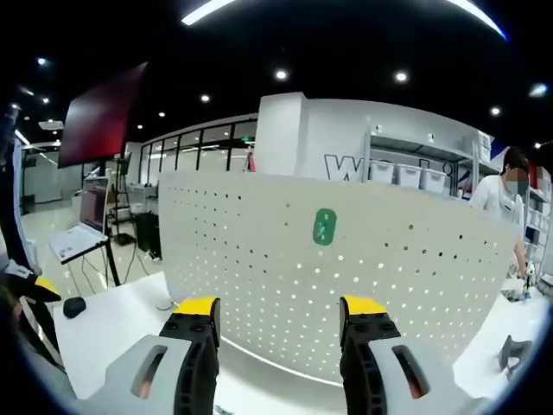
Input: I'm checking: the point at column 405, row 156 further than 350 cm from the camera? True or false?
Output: false
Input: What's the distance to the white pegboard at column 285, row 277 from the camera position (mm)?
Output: approx. 247 mm
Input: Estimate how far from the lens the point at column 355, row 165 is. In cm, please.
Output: approx. 238.3 cm
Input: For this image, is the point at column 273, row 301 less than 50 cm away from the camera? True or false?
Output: true
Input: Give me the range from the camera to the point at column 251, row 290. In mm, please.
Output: approx. 279 mm
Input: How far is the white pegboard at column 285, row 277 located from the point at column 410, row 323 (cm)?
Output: approx. 20.1 cm
